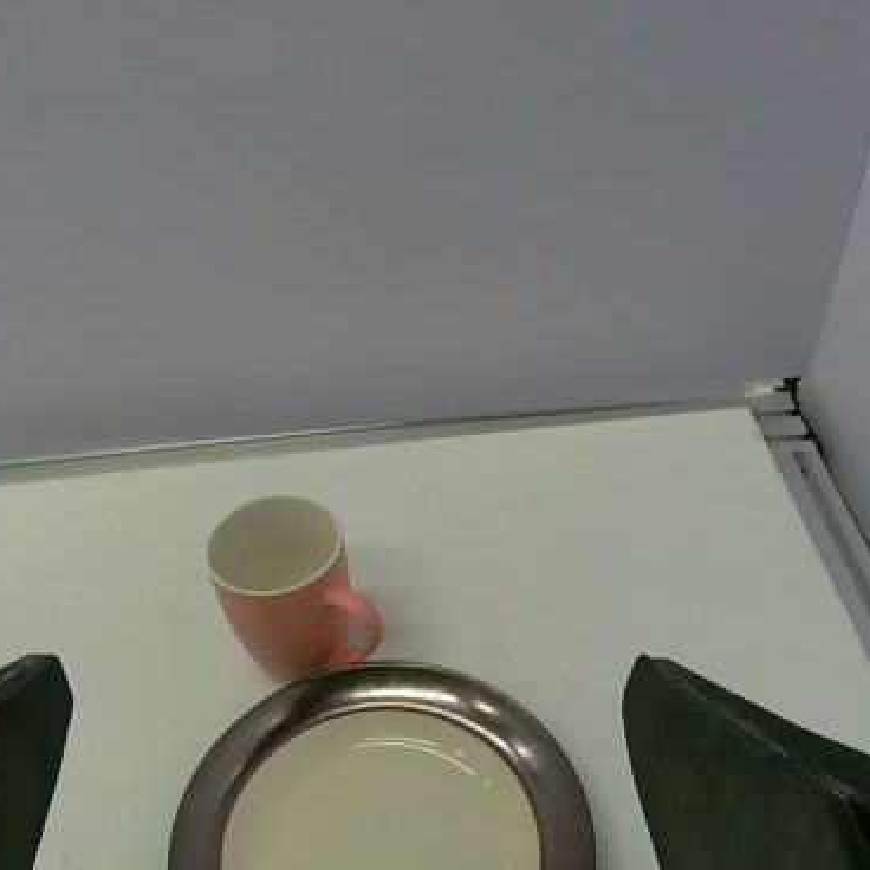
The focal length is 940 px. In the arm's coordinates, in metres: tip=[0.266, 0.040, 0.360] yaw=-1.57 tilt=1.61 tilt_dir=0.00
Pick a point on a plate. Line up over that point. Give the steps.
Plate: pixel (381, 845)
Where the gripper would land: below the picture
Offset right in the picture: about -0.029 m
Offset up in the picture: about 0.145 m
Picture right, in the arm's axes = (cos(yaw), sin(yaw)) = (cos(-1.57), sin(-1.57)) = (0.001, -1.000)
Picture up, in the arm's axes = (-sin(yaw), cos(yaw)) = (1.000, 0.001)
Move = offset right * picture right + offset up * picture up = -0.029 * (0.001, -1.000) + 0.145 * (1.000, 0.001) = (0.145, 0.029) m
Target = tip + move = (0.266, 0.040) + (0.145, 0.029) = (0.411, 0.069) m
Distance to move = sqrt(0.145^2 + 0.029^2) = 0.148 m
Lined up before the move (within 0.02 m)? 0.148 >= 0.02, so no
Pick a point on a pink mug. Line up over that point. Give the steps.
Pink mug: pixel (277, 554)
Where the gripper would land: below the picture
Offset right in the picture: about -0.084 m
Offset up in the picture: about 0.310 m
Picture right, in the arm's axes = (cos(yaw), sin(yaw)) = (cos(-1.57), sin(-1.57)) = (0.001, -1.000)
Picture up, in the arm's axes = (-sin(yaw), cos(yaw)) = (1.000, 0.001)
Move = offset right * picture right + offset up * picture up = -0.084 * (0.001, -1.000) + 0.310 * (1.000, 0.001) = (0.310, 0.084) m
Target = tip + move = (0.266, 0.040) + (0.310, 0.084) = (0.576, 0.124) m
Distance to move = sqrt(0.310^2 + 0.084^2) = 0.321 m
Lined up before the move (within 0.02 m)? 0.321 >= 0.02, so no
